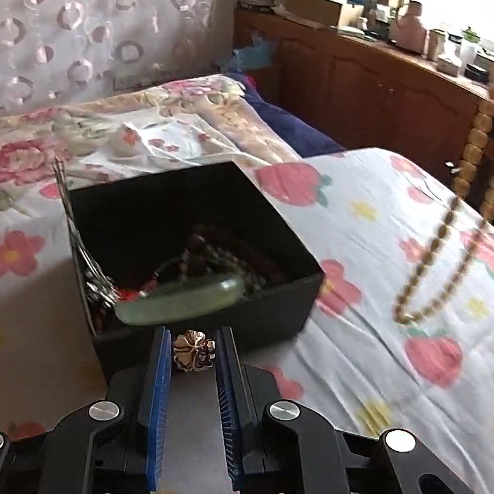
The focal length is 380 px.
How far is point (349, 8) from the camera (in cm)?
138.8
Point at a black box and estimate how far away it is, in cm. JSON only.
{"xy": [195, 251], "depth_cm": 25.3}
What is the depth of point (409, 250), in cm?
29.6
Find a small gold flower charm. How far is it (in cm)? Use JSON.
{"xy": [190, 350], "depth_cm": 12.5}
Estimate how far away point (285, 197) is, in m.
0.350
